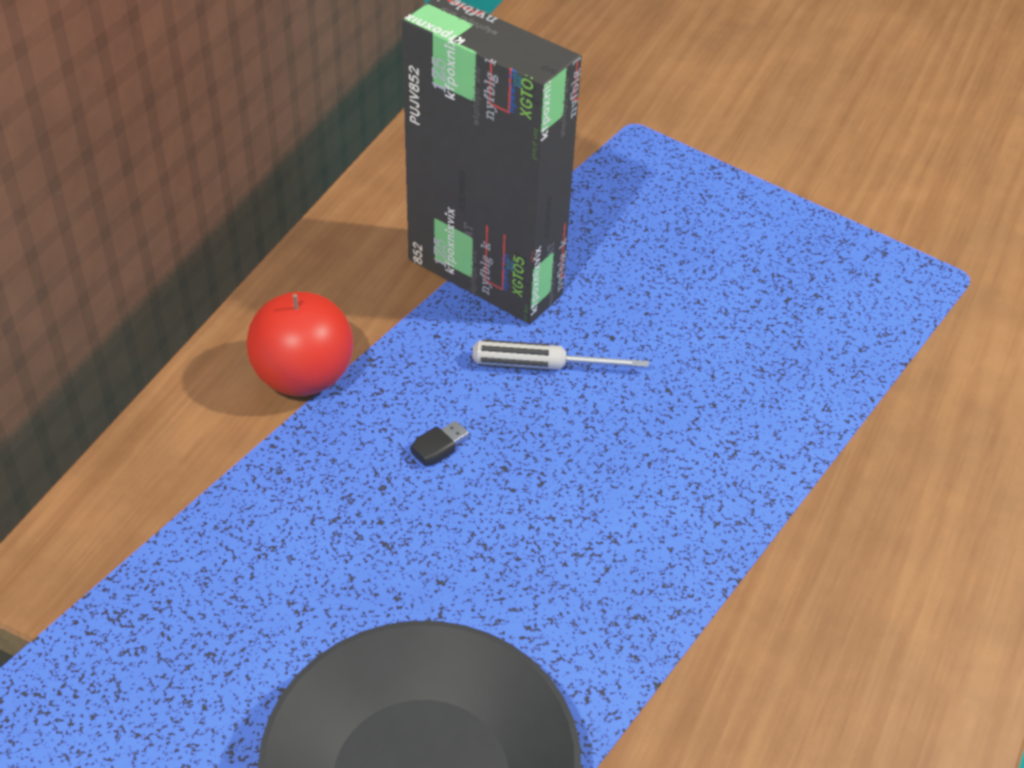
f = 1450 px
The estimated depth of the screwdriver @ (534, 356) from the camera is 858 millimetres.
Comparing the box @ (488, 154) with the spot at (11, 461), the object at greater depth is the spot at (11, 461).
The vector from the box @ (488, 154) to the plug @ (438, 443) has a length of 166 millimetres.
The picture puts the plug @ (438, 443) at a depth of 813 millimetres.
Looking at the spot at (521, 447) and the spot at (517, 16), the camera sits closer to the spot at (521, 447).
